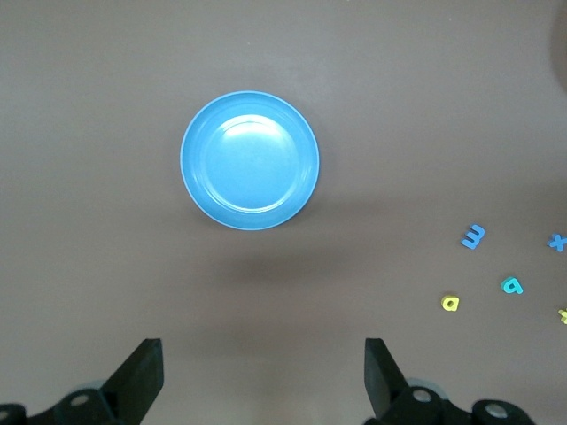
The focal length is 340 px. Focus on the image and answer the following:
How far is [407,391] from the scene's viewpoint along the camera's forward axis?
0.106 meters

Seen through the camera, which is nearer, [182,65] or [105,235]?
[182,65]

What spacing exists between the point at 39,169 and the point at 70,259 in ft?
0.477

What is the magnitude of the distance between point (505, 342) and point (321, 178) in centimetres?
42.9

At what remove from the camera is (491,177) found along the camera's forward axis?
0.521 meters

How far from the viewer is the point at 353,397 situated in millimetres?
603

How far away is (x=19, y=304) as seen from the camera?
0.557 meters

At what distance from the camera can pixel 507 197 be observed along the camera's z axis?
0.528m

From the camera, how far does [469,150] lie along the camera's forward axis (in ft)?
1.678

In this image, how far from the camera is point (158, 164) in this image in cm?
51.1

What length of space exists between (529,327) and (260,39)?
634 mm

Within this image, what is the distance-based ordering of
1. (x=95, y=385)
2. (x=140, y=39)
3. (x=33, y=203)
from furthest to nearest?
1. (x=95, y=385)
2. (x=33, y=203)
3. (x=140, y=39)

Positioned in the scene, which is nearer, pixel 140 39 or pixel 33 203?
pixel 140 39

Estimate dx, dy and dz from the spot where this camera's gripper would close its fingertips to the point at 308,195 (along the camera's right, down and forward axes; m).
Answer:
(0.043, -0.093, 0.338)

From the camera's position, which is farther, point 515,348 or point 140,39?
point 515,348

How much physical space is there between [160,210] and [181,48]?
0.772 feet

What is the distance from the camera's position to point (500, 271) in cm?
55.6

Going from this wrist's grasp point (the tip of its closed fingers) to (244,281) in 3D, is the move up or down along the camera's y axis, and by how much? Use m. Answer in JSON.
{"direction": "down", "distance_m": 0.042}

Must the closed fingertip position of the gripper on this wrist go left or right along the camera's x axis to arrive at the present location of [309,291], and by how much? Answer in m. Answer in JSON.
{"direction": "right", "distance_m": 0.048}

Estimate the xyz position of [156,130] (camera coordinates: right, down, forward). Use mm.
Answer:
(-190, -125, 500)

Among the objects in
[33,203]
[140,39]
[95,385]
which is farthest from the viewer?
[95,385]

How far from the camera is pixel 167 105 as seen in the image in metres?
0.492

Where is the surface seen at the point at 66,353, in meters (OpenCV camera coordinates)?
(-0.374, 0.233, 0.577)

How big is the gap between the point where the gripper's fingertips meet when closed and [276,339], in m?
0.436

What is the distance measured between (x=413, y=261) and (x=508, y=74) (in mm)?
305

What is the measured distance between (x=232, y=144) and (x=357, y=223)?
0.224 m

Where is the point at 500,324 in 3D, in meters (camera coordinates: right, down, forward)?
(0.364, 0.184, 0.577)
